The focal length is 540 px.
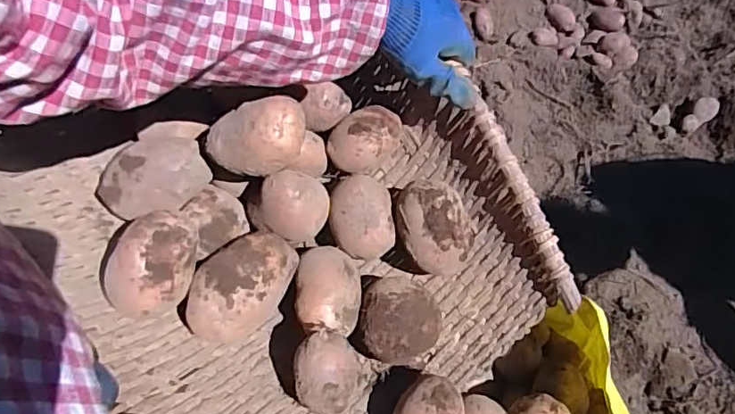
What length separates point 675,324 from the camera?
1.226 metres

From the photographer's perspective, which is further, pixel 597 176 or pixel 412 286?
pixel 597 176

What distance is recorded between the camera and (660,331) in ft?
3.972

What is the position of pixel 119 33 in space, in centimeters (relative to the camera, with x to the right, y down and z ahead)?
(-13.9, -9.8, 33.0)

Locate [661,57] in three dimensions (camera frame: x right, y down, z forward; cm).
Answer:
(88.3, -44.9, 152.8)

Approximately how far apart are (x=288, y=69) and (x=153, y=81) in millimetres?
92

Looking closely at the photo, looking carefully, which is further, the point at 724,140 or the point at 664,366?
the point at 724,140

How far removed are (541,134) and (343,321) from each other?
3.748 feet

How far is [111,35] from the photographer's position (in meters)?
0.326

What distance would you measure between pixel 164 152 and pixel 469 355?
0.347 meters

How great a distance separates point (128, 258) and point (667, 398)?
3.953 feet

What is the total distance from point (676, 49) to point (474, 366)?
4.731 ft

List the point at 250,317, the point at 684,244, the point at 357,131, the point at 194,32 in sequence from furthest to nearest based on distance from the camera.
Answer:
the point at 684,244, the point at 357,131, the point at 250,317, the point at 194,32

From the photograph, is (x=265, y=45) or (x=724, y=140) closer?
(x=265, y=45)

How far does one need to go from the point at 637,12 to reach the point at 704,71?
0.287 meters

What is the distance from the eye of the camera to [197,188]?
51.9 cm

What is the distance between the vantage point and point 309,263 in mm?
516

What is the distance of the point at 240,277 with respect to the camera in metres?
0.476

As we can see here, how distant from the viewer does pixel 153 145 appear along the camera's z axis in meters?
0.522

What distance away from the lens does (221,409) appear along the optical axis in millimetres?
463

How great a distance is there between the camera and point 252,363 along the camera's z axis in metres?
0.509

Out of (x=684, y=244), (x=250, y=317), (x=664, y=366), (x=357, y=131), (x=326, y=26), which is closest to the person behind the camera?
(x=326, y=26)

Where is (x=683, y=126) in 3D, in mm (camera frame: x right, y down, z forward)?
(902, -230, 1437)
